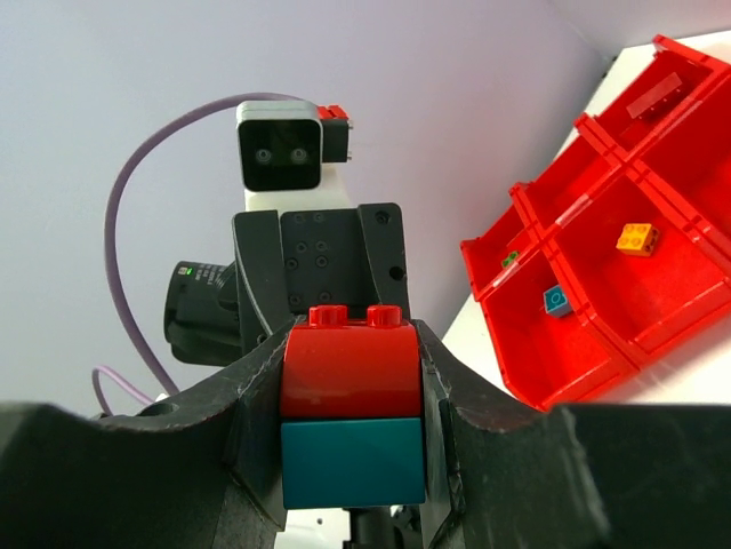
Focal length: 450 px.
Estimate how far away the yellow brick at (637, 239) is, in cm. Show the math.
Actual size ≈ 3.7 cm
Edges: (631, 254), (645, 223)
Size in pixels = √((645 − 631)² + (254 − 223)²) = 34 px
Depth = focal length × actual size ÷ size in pixels = 450 × 3.7 ÷ 34 = 49.0 cm
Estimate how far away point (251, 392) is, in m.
0.086
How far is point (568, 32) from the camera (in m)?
0.707
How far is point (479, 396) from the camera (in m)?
0.083
